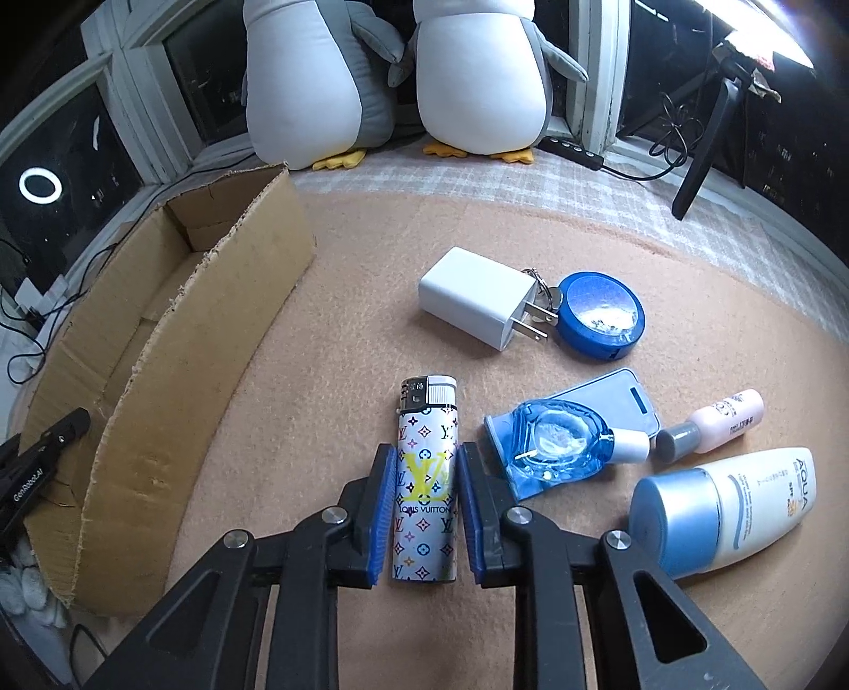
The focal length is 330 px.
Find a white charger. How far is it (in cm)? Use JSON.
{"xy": [477, 302], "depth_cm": 13.9}
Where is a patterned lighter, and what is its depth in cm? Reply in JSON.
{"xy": [424, 477], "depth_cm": 11.1}
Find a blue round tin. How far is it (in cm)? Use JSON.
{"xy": [602, 315], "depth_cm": 14.1}
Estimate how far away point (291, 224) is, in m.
0.161
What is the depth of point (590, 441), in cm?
11.1
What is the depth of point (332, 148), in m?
0.268
